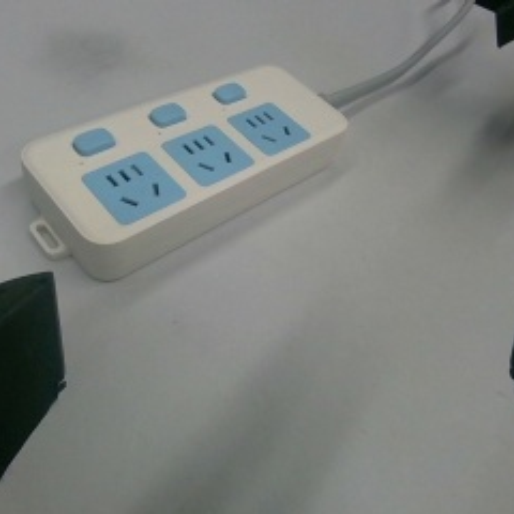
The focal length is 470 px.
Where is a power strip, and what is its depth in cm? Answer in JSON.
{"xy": [144, 176], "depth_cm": 21.1}
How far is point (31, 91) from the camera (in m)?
0.275
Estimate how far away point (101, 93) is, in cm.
28.6
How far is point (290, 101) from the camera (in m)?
0.267
